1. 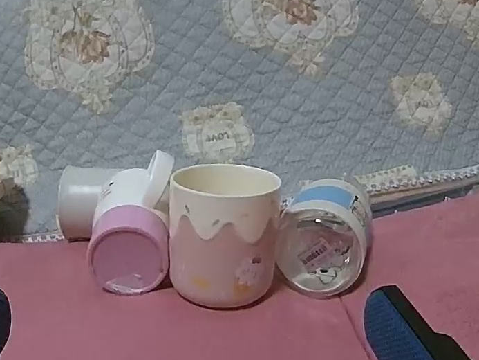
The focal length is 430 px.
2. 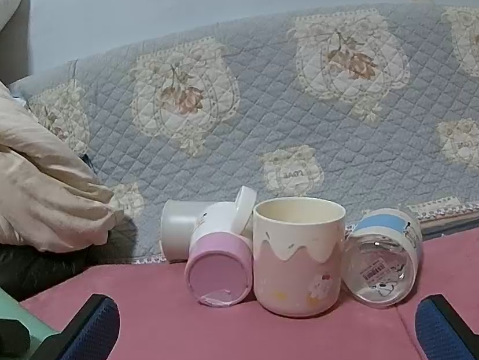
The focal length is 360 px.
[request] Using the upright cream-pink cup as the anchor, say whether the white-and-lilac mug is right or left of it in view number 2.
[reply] Left.
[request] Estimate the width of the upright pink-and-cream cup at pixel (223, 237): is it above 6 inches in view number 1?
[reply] Nope.
